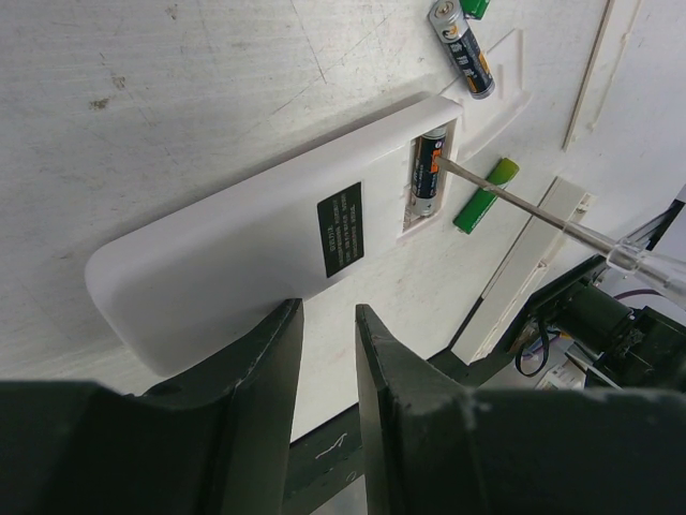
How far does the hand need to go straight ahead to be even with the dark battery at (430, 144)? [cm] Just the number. 4.5
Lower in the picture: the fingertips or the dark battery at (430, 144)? the fingertips
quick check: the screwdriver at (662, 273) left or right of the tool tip right
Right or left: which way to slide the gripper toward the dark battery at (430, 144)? right
